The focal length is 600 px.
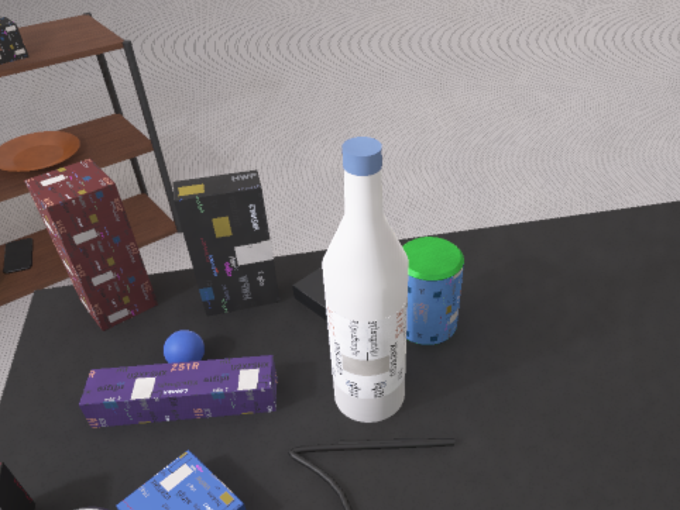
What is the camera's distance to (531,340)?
68.9 centimetres

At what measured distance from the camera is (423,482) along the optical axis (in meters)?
0.559

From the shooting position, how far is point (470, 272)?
2.587 ft

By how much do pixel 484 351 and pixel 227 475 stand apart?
30.8 cm

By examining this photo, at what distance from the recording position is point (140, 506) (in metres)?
0.533

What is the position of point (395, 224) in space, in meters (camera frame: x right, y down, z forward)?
(0.184, -0.098, 1.935)

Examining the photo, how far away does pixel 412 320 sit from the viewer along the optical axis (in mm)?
671

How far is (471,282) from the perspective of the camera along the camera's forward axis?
0.773m

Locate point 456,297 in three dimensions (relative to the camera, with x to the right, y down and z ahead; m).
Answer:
(0.131, 0.048, 0.658)

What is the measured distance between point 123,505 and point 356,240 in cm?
30.7

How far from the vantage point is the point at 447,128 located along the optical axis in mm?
2422

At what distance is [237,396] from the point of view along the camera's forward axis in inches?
24.26
